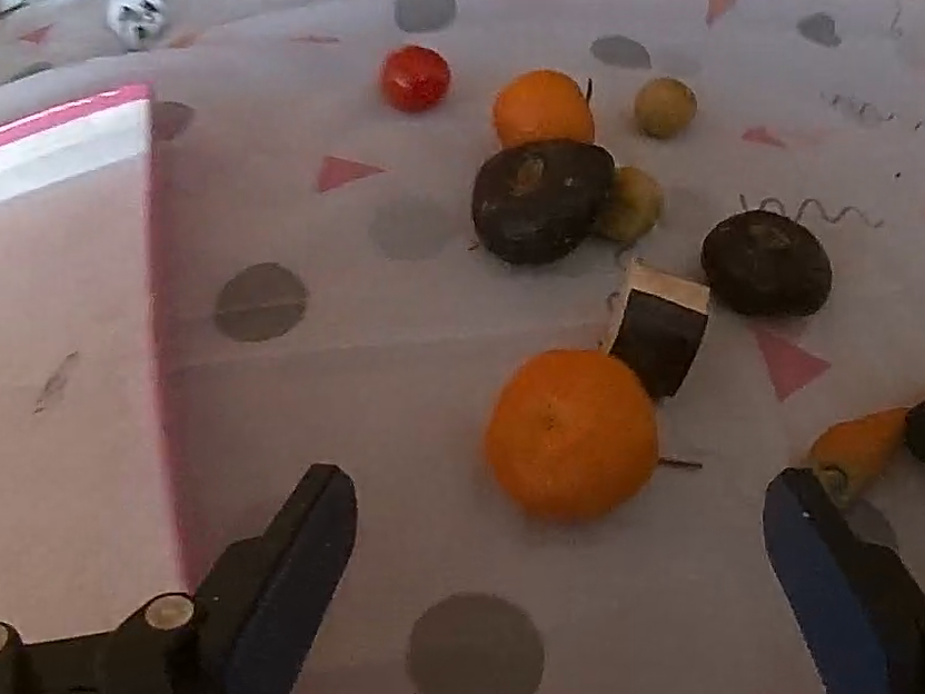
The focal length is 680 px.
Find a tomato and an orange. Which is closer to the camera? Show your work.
Tomato: at (411, 78), depth ≈ 26.0 cm
Orange: at (573, 425), depth ≈ 14.8 cm
Comparison: 14.8 < 26.0
Answer: orange
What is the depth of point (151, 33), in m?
0.301
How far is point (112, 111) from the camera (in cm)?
21.8
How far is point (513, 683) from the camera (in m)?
0.133
